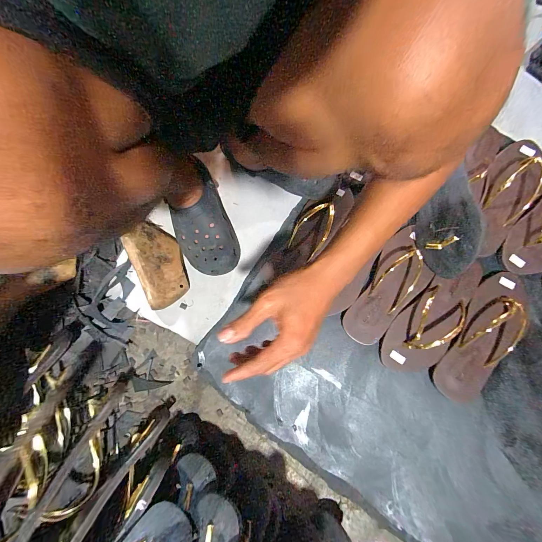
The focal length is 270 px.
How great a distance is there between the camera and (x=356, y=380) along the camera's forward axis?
0.454 m

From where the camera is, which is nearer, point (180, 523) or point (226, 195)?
point (180, 523)

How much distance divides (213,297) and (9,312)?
0.339m

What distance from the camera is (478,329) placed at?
16.99 inches

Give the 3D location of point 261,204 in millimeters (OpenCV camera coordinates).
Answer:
(-20, -135, 541)

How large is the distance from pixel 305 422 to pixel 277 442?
57 millimetres

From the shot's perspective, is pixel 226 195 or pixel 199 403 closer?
pixel 199 403

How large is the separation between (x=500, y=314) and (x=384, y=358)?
19.2 cm

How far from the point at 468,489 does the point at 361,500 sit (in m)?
0.165

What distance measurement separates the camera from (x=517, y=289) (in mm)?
440

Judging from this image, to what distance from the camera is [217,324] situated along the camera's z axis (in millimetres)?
505

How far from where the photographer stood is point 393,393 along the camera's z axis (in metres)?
0.445

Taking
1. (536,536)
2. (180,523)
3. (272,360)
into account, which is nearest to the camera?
(272,360)

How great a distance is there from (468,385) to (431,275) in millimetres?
184

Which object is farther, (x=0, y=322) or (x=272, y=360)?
(x=0, y=322)

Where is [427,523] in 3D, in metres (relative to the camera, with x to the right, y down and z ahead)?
(0.236, 0.381, 0.403)

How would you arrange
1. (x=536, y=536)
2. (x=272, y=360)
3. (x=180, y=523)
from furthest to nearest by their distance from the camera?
1. (x=536, y=536)
2. (x=180, y=523)
3. (x=272, y=360)

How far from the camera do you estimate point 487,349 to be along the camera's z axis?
0.429m

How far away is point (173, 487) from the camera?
0.376 metres

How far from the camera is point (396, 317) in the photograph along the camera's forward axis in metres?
0.454

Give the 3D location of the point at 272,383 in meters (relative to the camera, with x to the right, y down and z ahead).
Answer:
(0.003, 0.197, 0.469)

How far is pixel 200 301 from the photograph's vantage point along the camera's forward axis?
517 mm

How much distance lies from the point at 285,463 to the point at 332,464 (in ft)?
0.249
